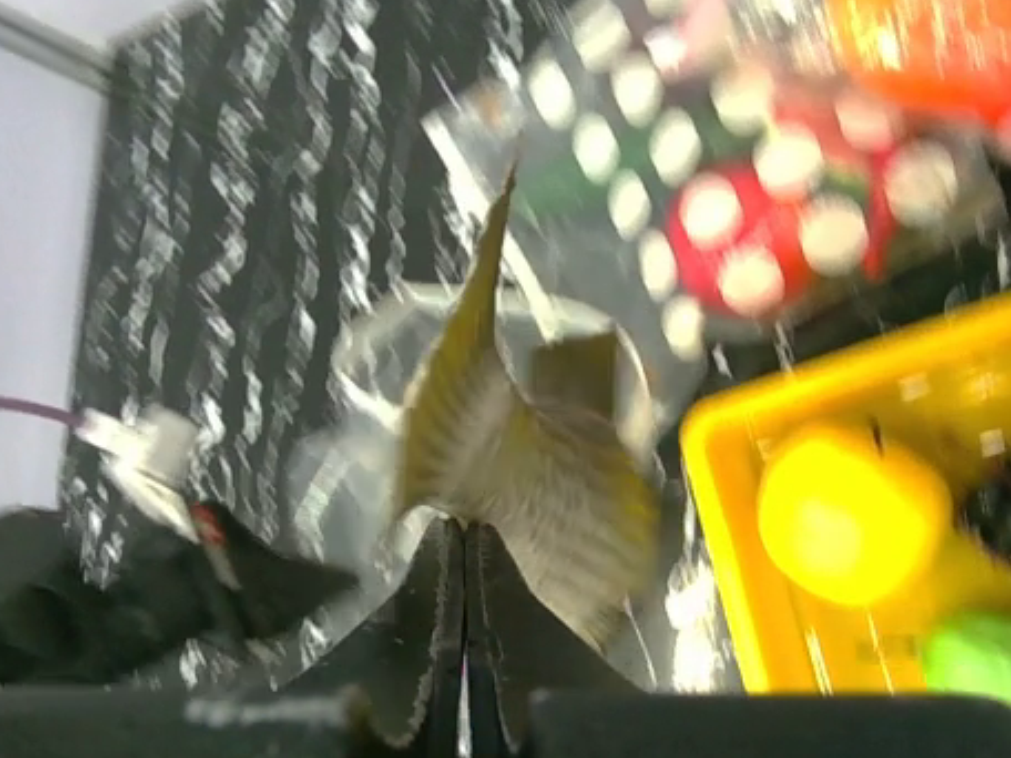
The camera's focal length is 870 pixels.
<question>First claim: the yellow lemon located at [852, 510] is nearer the camera than the grey fish. Second claim: the grey fish is nearer the camera than the yellow lemon. Which is false, the second claim or the first claim? Format: JSON</question>
<answer>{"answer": "the first claim"}</answer>
<question>If the robot clears objects from left to right in the image, which does it pick first, the yellow lemon or the grey fish? Format: JSON</question>
<answer>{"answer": "the grey fish"}</answer>
<question>If a push sent the yellow lemon sliding toward the grey fish, which direction would it head from the camera's viewpoint, right or left? Format: JSON</question>
<answer>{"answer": "left"}</answer>
<question>If the camera fired its flash, would the yellow lemon catch less of that light than the grey fish? Format: JSON</question>
<answer>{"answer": "yes"}</answer>
